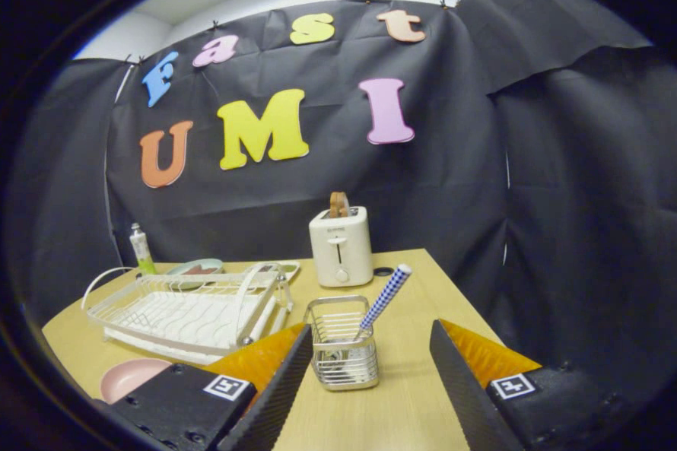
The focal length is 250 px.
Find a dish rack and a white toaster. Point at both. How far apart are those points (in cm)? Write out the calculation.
Dish rack: pixel (192, 316), depth ≈ 35.7 cm
White toaster: pixel (341, 246), depth ≈ 49.0 cm
Gap across the image ≈ 33.7 cm
Depth gap = 49.0 - 35.7 = 13.3 cm
Distance = sqrt(gap across the image^2 + depth gap^2) = sqrt(33.7^2 + 13.3^2) = 36.2 cm
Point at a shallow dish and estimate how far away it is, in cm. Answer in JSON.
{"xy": [195, 268], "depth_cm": 65.0}
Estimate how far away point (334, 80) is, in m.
0.745
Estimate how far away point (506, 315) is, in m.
0.860
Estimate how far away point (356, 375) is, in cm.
22.7
